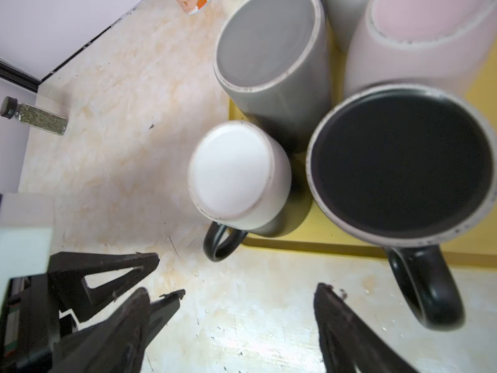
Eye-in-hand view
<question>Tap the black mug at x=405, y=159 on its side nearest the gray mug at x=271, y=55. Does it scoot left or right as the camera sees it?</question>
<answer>Right.</answer>
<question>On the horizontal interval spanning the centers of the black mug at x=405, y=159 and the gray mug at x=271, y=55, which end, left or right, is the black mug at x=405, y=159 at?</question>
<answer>Right.</answer>
